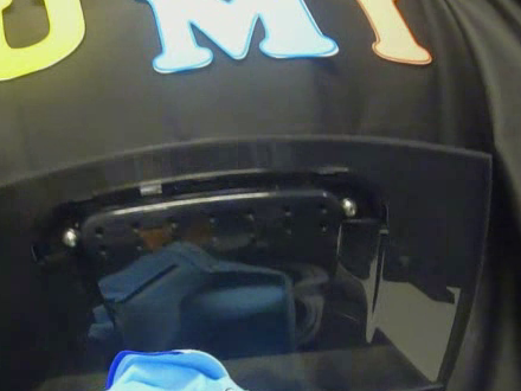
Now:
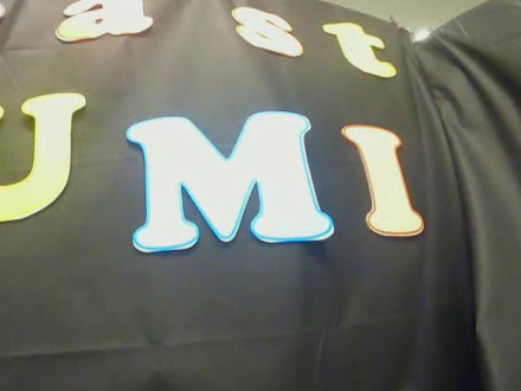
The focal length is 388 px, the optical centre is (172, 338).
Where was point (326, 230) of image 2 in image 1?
[331, 49]
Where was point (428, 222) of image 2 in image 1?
[435, 56]
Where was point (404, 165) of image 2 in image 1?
[403, 13]
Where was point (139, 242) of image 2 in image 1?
[158, 66]
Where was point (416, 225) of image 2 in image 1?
[423, 57]
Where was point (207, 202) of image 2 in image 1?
[216, 32]
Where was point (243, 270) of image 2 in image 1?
[258, 80]
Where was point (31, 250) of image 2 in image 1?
[61, 89]
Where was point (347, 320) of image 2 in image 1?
[366, 128]
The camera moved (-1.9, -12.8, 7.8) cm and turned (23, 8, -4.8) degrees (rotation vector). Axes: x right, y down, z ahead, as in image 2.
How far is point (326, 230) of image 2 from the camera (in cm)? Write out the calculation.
In image 1: (331, 49)
Lens distortion: too large to triangulate
Depth ≈ 65.0 cm
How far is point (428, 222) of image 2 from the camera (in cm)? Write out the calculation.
In image 1: (435, 56)
Lens distortion: too large to triangulate
Depth ≈ 67.2 cm
